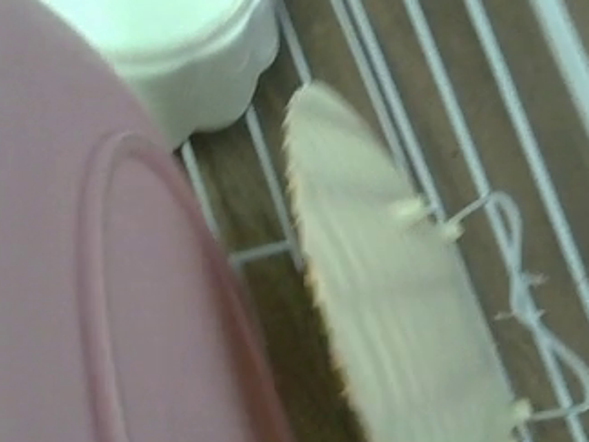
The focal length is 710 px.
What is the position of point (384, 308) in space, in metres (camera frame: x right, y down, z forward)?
(0.021, 0.021, 0.166)

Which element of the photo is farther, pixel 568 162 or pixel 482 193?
pixel 568 162

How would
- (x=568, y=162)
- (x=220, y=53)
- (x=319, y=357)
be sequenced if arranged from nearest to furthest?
(x=220, y=53) < (x=319, y=357) < (x=568, y=162)

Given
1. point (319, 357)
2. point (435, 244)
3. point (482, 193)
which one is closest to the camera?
point (435, 244)

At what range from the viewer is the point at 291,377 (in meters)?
0.29

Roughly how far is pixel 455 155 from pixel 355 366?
23.0cm

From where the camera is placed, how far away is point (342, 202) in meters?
0.18

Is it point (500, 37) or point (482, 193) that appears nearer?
point (482, 193)

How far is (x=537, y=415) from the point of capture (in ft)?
1.02

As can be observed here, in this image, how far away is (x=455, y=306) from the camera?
21.0cm

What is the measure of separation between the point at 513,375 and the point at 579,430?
1.59 inches

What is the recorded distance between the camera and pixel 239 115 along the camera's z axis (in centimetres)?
30.1

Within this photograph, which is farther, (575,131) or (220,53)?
(575,131)

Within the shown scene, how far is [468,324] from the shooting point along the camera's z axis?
21.6cm

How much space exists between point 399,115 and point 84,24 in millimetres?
162

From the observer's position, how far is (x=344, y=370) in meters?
0.14

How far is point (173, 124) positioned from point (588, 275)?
0.23m

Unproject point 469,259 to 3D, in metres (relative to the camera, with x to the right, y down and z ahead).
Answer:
(0.086, 0.019, 0.339)

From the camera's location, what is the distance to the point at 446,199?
34.6 centimetres

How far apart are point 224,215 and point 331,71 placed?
0.09 meters

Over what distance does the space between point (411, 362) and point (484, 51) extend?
265 mm

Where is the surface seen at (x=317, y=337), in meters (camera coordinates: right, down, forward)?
(0.010, 0.049, 0.302)

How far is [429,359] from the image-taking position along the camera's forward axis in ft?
0.57
